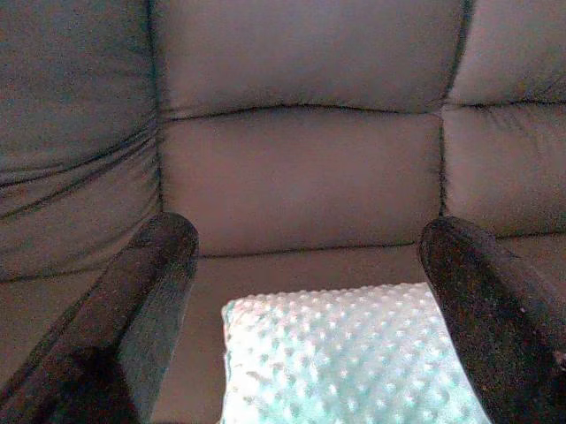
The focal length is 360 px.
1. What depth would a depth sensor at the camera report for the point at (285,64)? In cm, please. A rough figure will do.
57 cm.
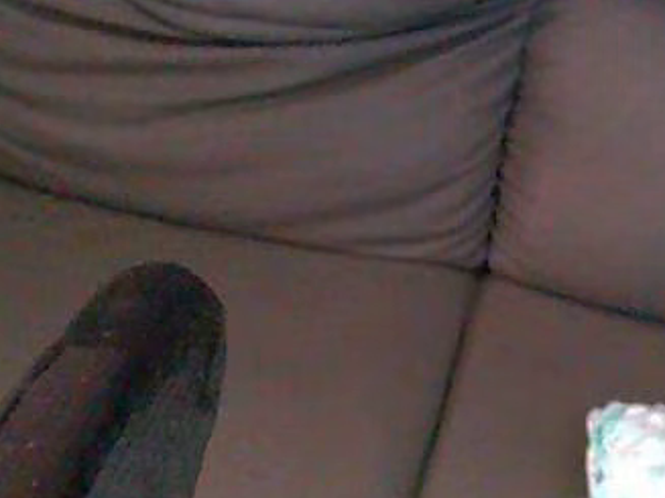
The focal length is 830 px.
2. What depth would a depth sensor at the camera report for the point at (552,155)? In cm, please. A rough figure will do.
62 cm.
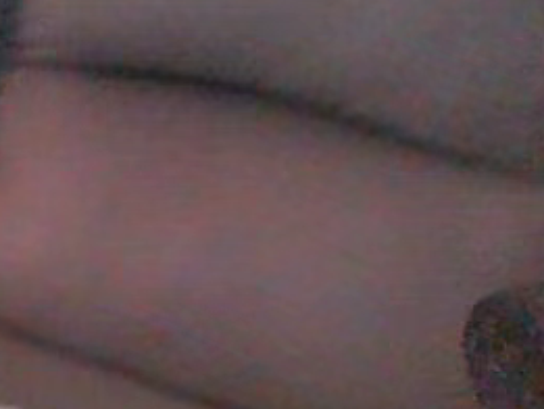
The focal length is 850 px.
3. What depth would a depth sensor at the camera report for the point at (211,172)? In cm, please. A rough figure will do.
69 cm.
